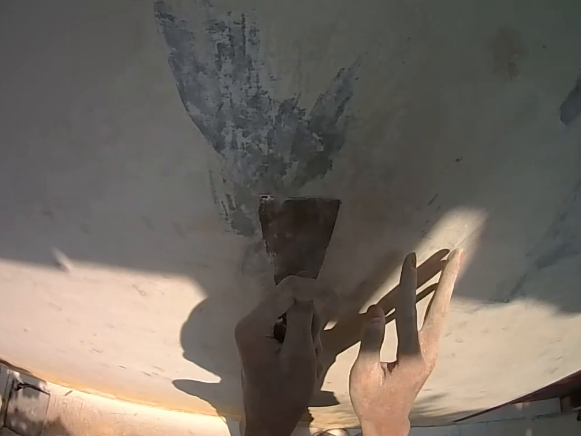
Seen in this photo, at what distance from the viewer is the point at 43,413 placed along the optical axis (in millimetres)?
1271

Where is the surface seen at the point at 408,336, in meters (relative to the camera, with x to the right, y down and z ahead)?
(0.093, 0.089, 0.255)

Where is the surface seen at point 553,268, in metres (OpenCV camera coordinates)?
(0.269, 0.040, 0.286)

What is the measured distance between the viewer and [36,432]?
1203mm

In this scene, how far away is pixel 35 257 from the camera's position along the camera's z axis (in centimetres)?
32.7

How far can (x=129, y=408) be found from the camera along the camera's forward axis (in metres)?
1.357

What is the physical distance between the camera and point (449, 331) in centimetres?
41.7

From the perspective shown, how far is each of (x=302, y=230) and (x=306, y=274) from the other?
0.031 m

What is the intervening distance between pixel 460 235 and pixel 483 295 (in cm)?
12.3

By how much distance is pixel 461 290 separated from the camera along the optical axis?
0.337 metres

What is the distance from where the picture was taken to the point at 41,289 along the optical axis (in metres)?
0.412

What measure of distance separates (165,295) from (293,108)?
285 mm

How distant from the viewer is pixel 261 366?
0.728 feet

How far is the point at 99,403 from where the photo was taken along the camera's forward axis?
53.06 inches

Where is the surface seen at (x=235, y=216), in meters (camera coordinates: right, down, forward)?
(-0.041, -0.001, 0.268)
